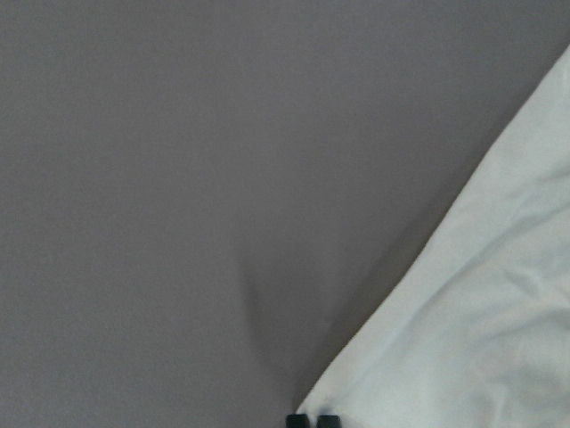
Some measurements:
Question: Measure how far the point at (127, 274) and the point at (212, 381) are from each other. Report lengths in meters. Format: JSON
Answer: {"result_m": 0.049}

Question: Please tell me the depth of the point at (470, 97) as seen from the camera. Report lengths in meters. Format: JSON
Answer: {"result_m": 0.164}

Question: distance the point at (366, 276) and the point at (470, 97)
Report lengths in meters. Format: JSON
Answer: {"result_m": 0.082}

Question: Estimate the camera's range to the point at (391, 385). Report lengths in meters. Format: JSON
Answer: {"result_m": 0.152}

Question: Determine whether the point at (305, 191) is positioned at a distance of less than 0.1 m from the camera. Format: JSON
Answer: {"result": false}

